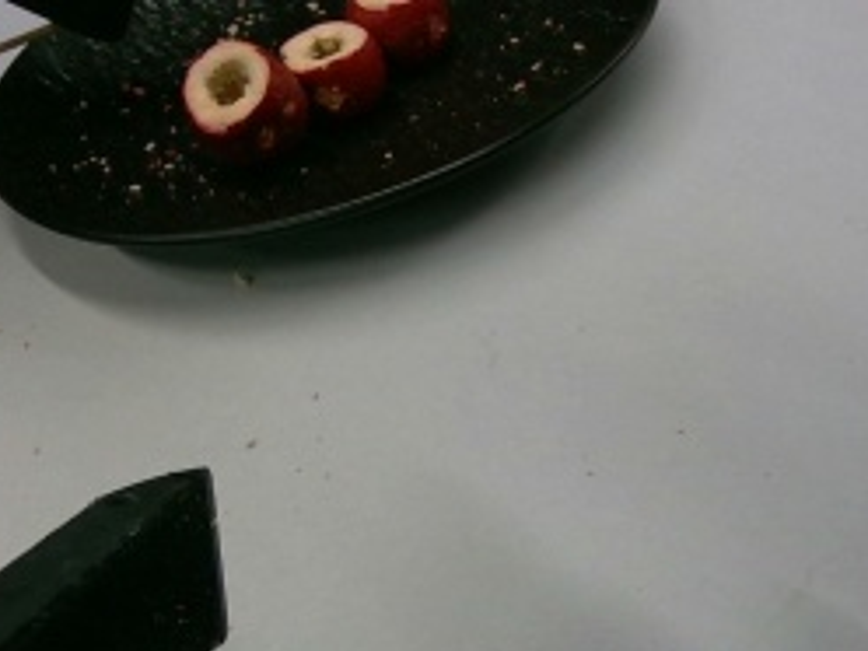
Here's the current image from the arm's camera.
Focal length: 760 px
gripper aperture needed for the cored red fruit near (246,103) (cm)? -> about 2.8cm
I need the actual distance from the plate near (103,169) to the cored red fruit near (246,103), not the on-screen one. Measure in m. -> about 0.055m
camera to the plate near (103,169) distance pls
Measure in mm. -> about 213mm
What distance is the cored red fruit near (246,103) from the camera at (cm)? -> about 18.9cm
